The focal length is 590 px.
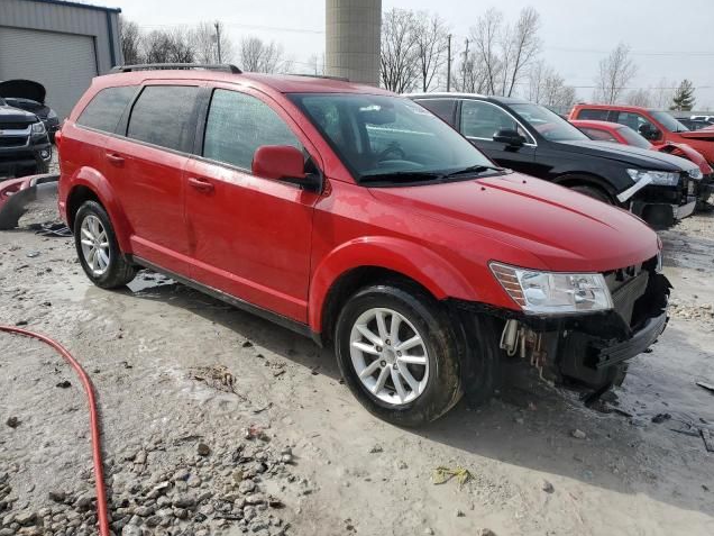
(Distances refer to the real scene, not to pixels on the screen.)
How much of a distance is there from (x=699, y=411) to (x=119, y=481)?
3.25 m

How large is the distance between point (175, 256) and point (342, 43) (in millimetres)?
18596

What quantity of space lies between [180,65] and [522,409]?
3.50 m

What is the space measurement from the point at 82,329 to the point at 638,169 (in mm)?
5926

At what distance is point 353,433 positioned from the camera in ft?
10.3

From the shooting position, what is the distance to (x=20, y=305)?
483 centimetres

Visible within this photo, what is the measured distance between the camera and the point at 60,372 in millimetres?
3655

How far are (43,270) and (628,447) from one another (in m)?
5.36

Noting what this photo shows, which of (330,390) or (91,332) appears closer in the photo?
(330,390)

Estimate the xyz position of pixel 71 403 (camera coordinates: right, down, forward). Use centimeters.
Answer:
(-160, 76, 329)

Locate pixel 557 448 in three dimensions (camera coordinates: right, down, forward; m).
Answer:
(1.05, 0.95, 3.08)

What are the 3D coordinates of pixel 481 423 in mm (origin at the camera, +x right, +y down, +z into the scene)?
(694, 867, 3289)

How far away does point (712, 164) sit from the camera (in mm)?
11687

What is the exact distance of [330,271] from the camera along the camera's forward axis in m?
3.23

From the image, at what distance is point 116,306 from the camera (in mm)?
4821

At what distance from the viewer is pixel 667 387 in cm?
381

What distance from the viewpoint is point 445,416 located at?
10.9 feet

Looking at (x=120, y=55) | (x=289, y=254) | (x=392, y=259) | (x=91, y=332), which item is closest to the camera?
(x=392, y=259)

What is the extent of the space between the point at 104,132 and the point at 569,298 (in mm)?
3867

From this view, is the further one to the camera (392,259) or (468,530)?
(392,259)

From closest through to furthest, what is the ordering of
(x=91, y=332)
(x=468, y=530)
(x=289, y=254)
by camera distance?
(x=468, y=530) < (x=289, y=254) < (x=91, y=332)

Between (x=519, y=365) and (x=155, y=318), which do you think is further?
(x=155, y=318)

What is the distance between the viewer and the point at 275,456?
292 cm
